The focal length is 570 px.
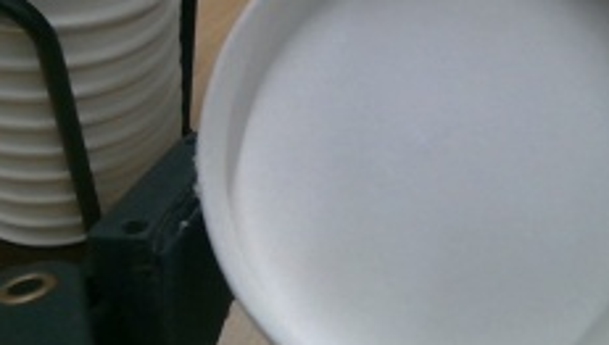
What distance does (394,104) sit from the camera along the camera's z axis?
0.227ft

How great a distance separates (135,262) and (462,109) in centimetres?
4.3

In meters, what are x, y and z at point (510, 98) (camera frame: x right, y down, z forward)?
(0.025, -0.009, 0.067)

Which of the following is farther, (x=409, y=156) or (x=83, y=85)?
(x=83, y=85)

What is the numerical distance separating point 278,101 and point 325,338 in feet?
0.095

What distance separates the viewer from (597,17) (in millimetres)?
64

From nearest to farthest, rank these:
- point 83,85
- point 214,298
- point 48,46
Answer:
point 214,298
point 48,46
point 83,85

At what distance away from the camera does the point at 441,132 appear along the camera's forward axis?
6.8cm

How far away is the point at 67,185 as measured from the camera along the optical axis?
0.217 metres

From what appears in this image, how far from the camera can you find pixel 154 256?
71 mm

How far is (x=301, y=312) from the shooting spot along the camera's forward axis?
0.230 feet

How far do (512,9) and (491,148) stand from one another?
0.017m

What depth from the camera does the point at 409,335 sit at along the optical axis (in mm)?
68

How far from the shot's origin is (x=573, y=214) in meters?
0.066

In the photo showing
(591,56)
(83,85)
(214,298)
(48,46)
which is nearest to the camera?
(591,56)

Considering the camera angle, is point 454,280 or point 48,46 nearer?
point 454,280

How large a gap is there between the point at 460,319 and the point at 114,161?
6.89 inches

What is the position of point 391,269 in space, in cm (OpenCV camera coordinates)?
(1.1, 1.2, 6.9)

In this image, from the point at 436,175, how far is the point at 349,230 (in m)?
0.013

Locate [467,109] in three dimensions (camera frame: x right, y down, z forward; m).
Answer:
(0.020, -0.008, 0.068)

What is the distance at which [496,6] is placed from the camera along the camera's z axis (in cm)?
6.6
